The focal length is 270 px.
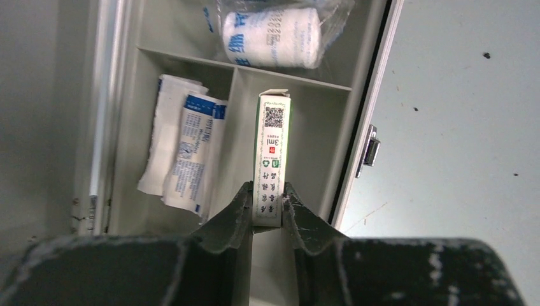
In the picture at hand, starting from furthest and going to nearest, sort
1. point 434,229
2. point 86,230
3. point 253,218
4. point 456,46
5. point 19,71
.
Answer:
1. point 434,229
2. point 456,46
3. point 86,230
4. point 19,71
5. point 253,218

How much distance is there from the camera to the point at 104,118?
17.5 cm

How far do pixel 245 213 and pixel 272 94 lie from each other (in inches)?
2.23

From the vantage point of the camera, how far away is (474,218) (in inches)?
9.69

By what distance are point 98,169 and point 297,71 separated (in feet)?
0.477

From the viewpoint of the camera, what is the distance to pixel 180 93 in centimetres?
18.6

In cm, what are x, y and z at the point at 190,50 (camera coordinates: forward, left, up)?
(19.5, 5.8, 7.3)

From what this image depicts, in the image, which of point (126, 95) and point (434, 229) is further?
point (434, 229)

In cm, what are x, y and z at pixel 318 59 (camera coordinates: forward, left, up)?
(15.7, -2.6, 5.4)

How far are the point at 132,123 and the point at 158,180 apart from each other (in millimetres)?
43

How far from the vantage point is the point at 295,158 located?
18.5 centimetres

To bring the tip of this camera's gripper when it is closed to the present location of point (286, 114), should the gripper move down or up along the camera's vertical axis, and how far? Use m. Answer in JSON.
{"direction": "up", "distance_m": 0.036}

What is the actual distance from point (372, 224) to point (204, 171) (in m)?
0.173

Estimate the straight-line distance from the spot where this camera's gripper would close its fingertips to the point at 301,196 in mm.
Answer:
40

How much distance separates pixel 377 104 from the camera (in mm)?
249

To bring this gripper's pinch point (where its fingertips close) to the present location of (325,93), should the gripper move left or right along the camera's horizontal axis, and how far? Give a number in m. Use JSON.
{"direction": "right", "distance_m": 0.034}

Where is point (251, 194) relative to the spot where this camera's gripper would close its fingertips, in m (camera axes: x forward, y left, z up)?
(-0.029, 0.007, 0.001)

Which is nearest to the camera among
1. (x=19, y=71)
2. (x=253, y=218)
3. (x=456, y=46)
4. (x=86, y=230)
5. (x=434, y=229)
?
(x=253, y=218)

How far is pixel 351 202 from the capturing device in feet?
0.876

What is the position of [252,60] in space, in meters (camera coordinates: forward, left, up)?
(0.160, 0.011, 0.054)

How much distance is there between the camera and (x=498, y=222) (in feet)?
0.795

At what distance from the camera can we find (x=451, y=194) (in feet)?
0.811

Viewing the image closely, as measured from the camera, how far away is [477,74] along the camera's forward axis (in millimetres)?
229

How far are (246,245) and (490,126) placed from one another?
254mm

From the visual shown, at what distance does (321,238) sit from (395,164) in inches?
8.09

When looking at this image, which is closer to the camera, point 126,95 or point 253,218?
point 253,218

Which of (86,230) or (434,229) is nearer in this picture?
(86,230)
